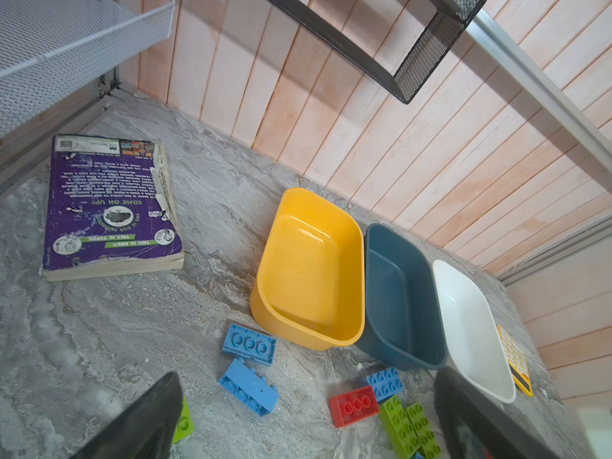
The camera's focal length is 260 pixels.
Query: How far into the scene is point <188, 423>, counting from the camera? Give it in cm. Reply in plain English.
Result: About 23.8 centimetres.
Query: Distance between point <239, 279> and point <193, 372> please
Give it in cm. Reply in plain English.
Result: It's about 12.5 centimetres.
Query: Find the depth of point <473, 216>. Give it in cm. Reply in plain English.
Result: 71.6 centimetres or so.
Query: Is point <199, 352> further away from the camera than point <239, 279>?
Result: no
